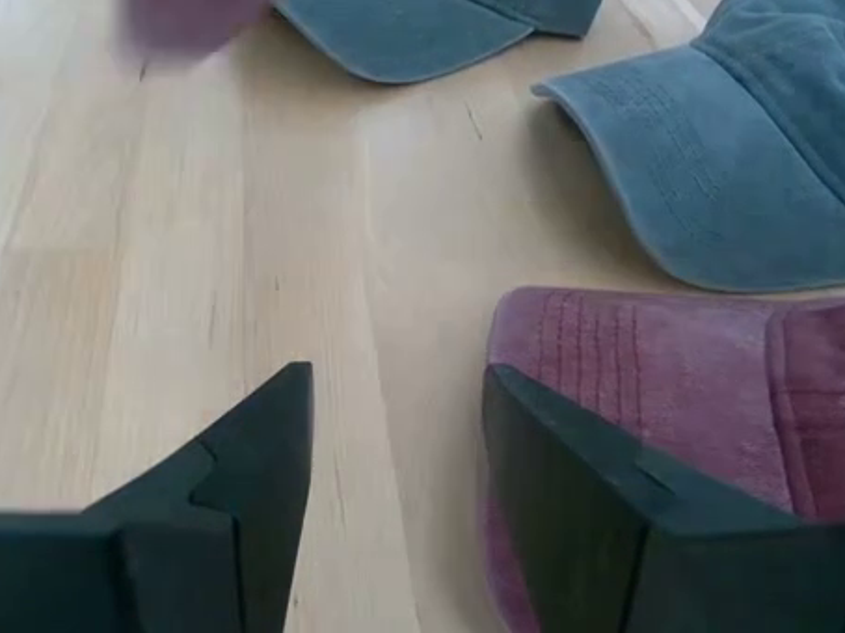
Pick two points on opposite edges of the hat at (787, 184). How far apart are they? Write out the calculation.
True size ≈ 12.5 cm
Opposite edges: (703, 30), (841, 282)
Apparent size = √((841 - 703)² + (282 - 30)²) = 287 px
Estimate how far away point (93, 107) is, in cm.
29.7
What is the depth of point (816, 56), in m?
0.241
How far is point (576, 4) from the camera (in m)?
0.336
